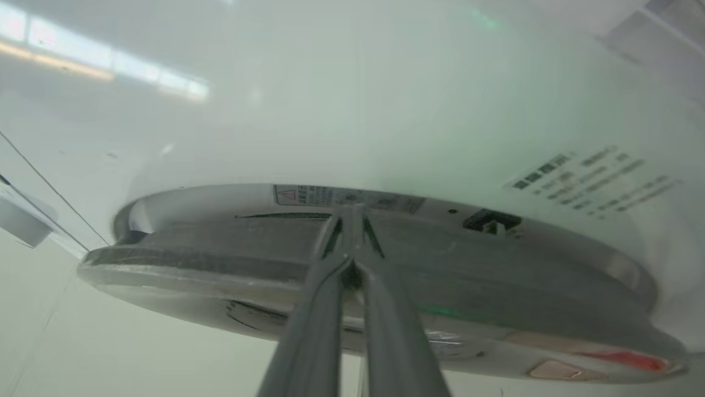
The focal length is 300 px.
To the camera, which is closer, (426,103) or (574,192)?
(426,103)

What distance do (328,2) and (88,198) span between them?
0.643ft

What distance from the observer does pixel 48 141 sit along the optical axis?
0.130m

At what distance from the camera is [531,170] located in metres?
0.110

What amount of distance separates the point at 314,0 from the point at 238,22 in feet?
0.069

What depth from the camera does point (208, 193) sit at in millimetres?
150

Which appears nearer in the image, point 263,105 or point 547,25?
point 547,25

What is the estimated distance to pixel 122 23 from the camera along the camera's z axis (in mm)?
78

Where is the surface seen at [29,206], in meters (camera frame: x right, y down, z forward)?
(-0.248, 0.006, 0.217)

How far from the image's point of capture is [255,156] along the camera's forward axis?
0.399ft

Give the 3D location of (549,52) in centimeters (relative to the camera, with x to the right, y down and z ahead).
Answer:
(5.0, -3.7, 7.5)

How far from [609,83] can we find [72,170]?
228 mm

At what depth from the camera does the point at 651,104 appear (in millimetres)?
84

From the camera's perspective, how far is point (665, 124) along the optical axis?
8.8cm

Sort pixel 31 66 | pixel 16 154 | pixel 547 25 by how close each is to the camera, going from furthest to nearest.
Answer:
pixel 16 154, pixel 31 66, pixel 547 25

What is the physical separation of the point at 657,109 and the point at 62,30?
0.175 m

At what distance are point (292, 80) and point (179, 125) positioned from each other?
0.053 metres

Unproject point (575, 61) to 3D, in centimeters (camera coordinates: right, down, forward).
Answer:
(5.8, -3.5, 7.6)

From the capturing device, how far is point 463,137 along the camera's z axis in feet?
0.328

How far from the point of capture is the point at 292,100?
0.311ft

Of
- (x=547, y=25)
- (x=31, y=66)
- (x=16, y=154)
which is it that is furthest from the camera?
(x=16, y=154)

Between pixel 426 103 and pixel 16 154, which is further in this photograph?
pixel 16 154

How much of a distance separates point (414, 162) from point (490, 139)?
0.027 metres
